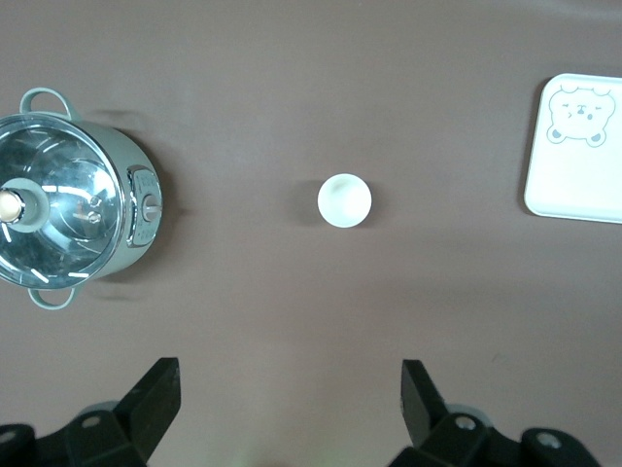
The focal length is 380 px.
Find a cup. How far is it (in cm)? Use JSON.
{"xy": [344, 197], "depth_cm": 57.9}
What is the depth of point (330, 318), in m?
0.66
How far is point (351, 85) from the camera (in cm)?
60.3
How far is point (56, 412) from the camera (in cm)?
70.6
